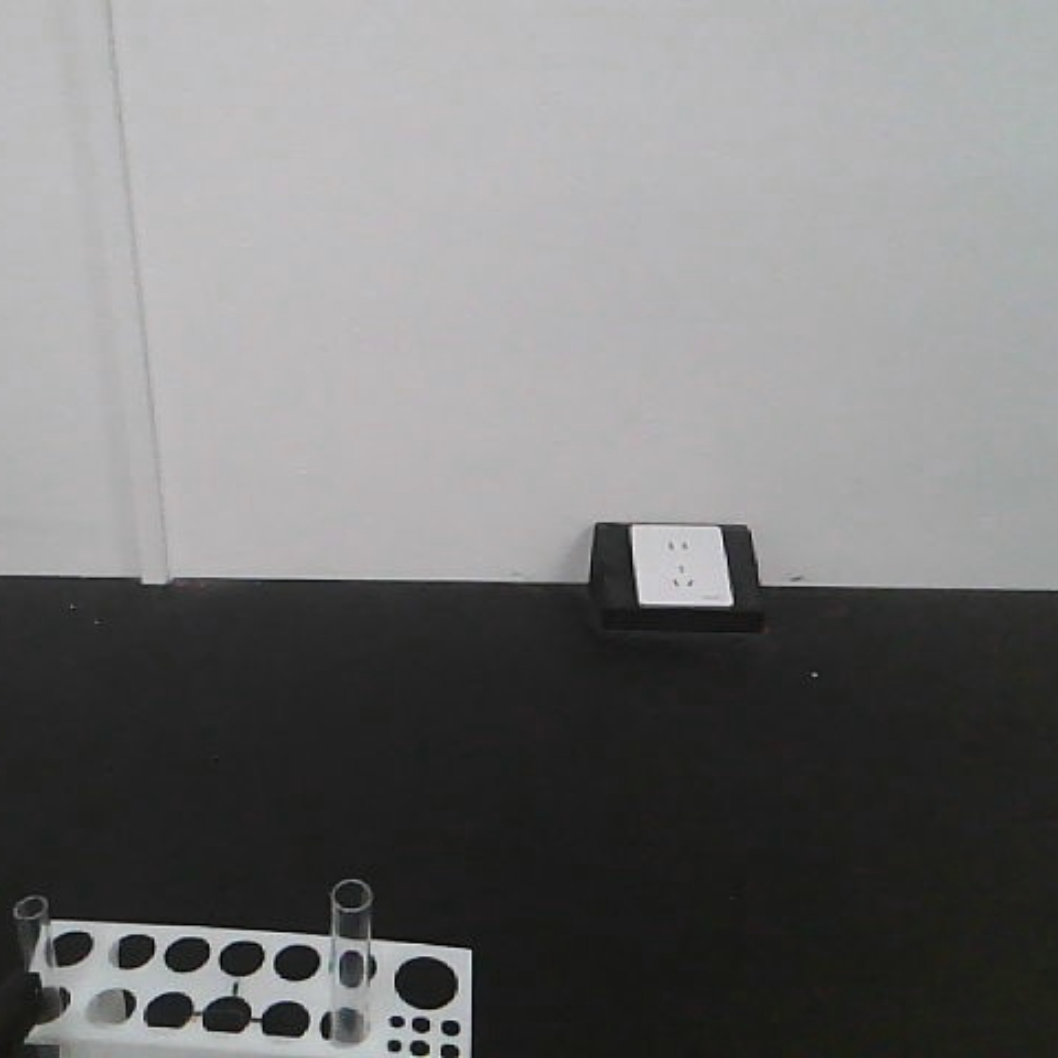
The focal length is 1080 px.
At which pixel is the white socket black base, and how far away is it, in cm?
(695, 578), 99.6 cm
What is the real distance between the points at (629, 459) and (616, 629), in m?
0.160
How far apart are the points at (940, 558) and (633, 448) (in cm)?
33.0
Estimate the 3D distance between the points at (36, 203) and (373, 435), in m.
0.361
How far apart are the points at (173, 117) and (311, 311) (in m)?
0.198
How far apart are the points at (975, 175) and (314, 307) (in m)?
0.571
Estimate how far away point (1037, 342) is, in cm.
96.6
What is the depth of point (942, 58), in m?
0.874
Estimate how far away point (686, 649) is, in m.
0.981
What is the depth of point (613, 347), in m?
0.977
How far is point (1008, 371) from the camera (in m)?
0.976
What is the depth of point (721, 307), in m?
0.965
